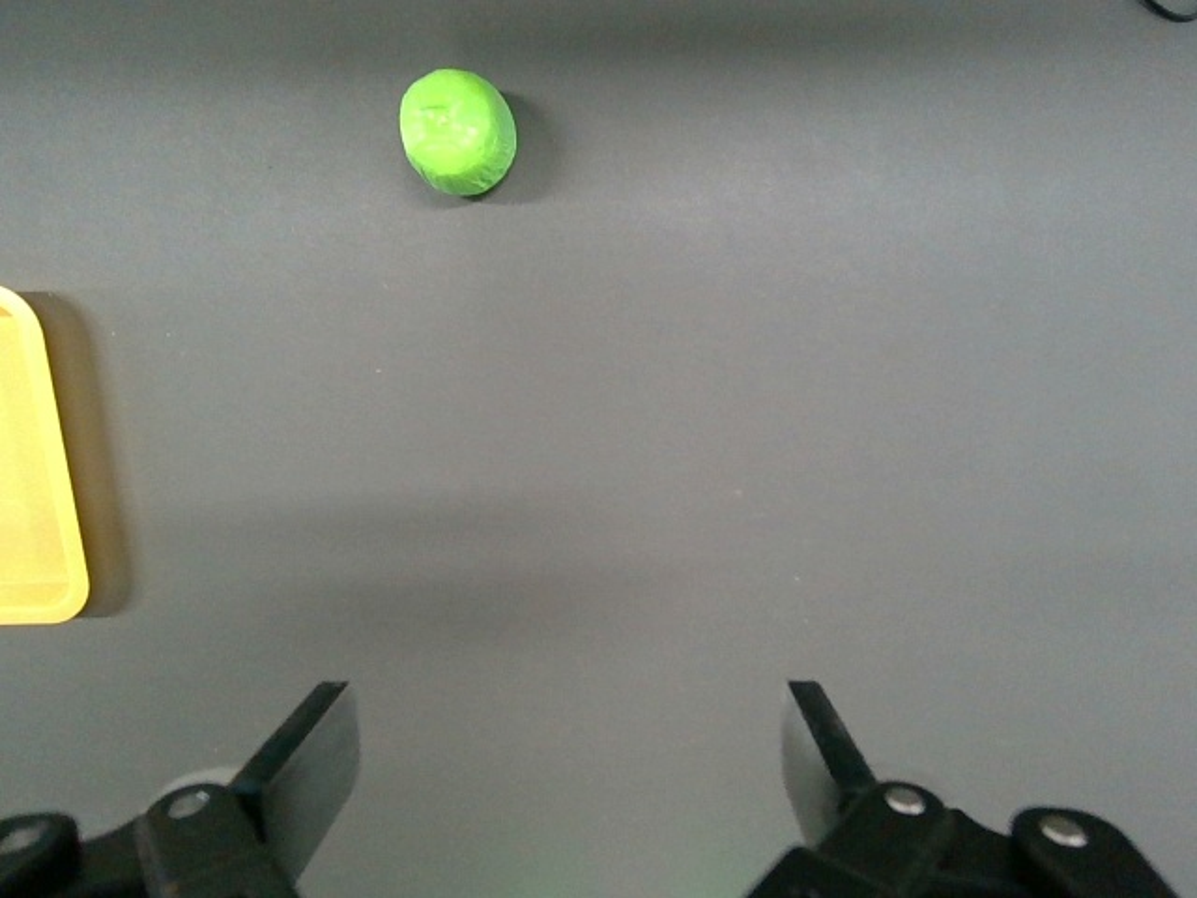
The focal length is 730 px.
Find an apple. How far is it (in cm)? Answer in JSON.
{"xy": [459, 133], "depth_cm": 44.5}
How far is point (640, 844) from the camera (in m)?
0.631
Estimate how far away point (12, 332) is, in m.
0.548
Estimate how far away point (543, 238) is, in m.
0.524
